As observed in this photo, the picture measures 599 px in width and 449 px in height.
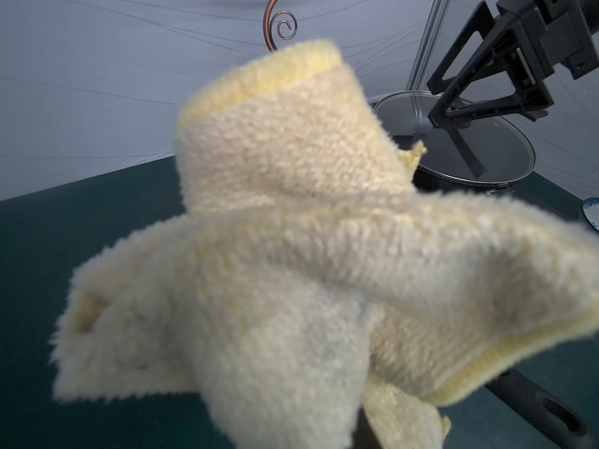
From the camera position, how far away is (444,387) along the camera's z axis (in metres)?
0.06

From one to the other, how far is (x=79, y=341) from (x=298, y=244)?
0.209 ft

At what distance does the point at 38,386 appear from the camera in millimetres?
292

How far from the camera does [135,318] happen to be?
0.06 metres

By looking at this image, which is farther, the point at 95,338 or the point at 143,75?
the point at 143,75

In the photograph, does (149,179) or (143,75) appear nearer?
(143,75)

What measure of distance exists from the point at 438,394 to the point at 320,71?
84 millimetres

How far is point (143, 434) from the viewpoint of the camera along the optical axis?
26.6 centimetres

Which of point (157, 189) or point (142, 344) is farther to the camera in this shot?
point (157, 189)

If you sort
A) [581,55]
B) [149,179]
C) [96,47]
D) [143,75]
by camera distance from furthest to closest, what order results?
[149,179] → [143,75] → [96,47] → [581,55]

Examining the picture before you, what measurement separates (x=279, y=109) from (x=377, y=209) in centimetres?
3.3

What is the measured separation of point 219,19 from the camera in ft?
1.43

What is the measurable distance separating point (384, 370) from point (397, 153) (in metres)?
0.06

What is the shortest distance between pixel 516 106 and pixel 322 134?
0.749ft

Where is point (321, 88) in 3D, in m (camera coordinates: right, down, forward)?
(0.006, -0.032, 0.063)

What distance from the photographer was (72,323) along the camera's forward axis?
0.07 meters

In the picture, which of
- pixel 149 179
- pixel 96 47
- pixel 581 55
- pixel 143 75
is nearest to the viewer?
pixel 581 55

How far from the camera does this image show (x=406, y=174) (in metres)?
0.07

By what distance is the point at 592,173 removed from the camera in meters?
0.49

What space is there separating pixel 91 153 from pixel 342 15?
1.832ft

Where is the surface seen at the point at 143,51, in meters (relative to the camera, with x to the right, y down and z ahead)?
(-0.250, -0.263, 0.418)

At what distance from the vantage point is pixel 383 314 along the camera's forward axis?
64 mm

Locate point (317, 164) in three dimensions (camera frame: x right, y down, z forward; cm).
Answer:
(0.5, -1.5, 6.5)
